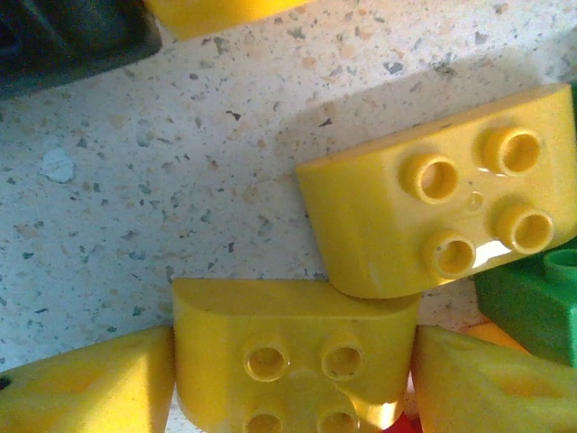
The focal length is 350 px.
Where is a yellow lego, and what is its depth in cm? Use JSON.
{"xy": [288, 311], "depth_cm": 7.6}
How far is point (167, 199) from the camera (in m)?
0.09
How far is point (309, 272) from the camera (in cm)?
9.2
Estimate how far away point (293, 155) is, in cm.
8.5
